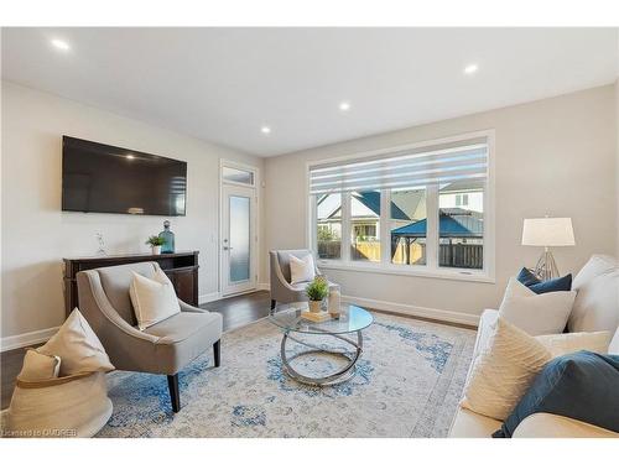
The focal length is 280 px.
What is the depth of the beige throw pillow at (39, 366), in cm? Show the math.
Endpoints: (22, 366), (60, 366)
Actual size ≈ 19.4 cm
Apparent size = 60 − 22 = 38 px
Distance from the camera = focal length × actual size ÷ apparent size = 280 × 19.4 ÷ 38 = 142.9 cm
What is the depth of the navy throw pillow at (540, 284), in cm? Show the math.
Endpoints: (516, 278), (571, 286)
Actual size ≈ 35.6 cm
Apparent size = √((571 − 516)² + (286 − 278)²) = 56 px
Distance from the camera = focal length × actual size ÷ apparent size = 280 × 35.6 ÷ 56 = 178.0 cm
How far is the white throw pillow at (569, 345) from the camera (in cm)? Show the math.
Endpoints: (536, 339), (611, 334)
Actual size ≈ 28.0 cm
Apparent size = √((611 − 536)² + (339 − 334)²) = 75 px
Distance from the camera = focal length × actual size ÷ apparent size = 280 × 28.0 ÷ 75 = 104.5 cm
